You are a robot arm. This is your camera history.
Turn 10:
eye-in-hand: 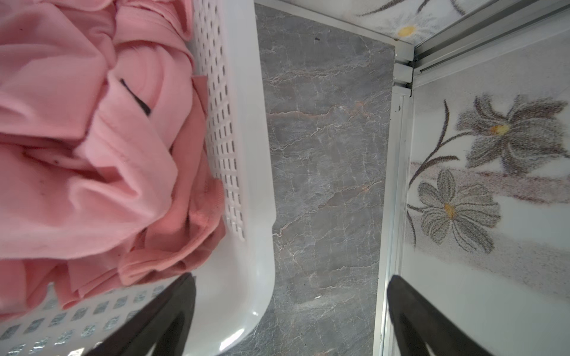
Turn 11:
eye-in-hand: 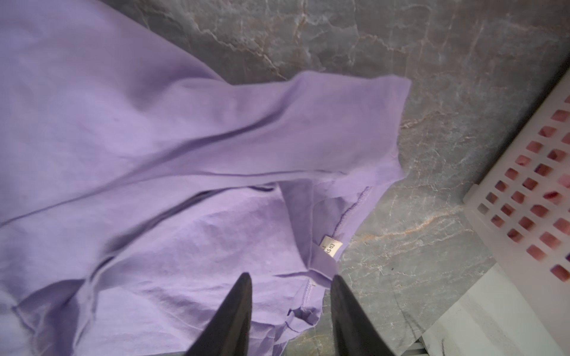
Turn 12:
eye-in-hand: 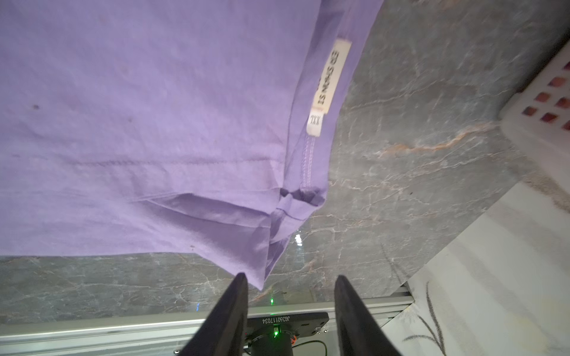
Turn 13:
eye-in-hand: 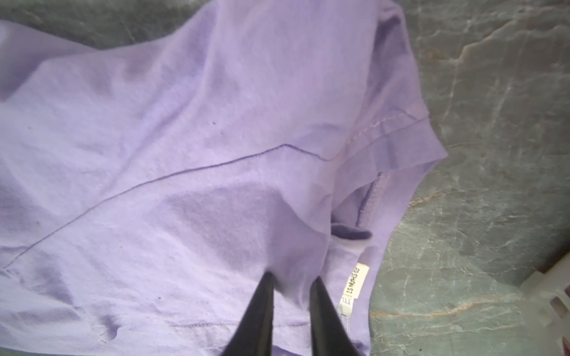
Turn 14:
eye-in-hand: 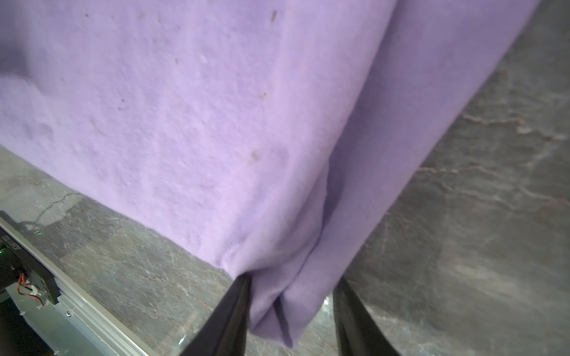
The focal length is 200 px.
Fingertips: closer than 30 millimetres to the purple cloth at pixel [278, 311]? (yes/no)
yes
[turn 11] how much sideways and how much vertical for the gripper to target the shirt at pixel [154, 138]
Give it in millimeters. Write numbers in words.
left: sixty-five millimetres and up: fifty-nine millimetres
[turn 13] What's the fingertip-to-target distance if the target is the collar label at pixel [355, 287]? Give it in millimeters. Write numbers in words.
sixty-eight millimetres
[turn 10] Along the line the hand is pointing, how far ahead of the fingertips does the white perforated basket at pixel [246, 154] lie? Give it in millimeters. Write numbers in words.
thirty-eight millimetres
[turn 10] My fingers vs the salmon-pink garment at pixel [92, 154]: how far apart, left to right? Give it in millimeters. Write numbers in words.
left: eighty-eight millimetres
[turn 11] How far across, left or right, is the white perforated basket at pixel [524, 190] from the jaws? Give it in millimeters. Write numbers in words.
right: one hundred sixty-one millimetres
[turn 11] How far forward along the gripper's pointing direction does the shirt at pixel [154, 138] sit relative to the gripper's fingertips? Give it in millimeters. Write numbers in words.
twenty-nine millimetres
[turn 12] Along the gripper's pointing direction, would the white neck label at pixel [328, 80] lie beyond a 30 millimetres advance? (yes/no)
yes
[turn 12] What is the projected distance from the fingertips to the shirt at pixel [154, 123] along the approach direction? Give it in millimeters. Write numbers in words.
forty-nine millimetres
